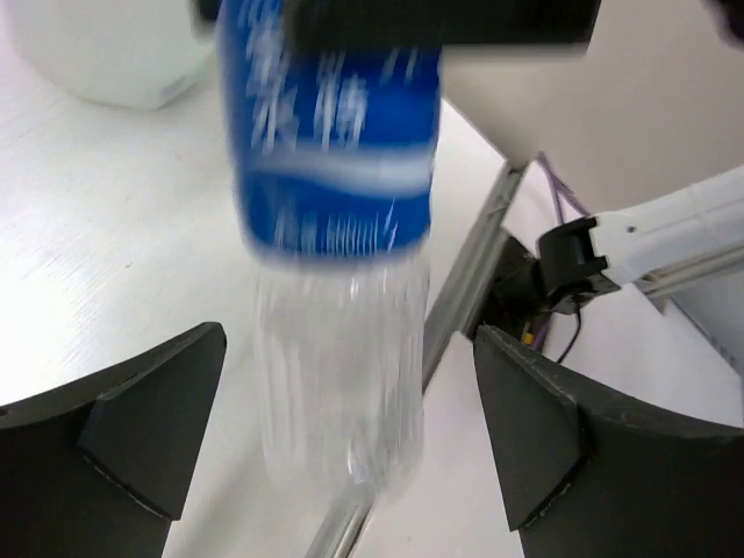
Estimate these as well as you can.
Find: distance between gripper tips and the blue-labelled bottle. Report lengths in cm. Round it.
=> approx. 6 centimetres
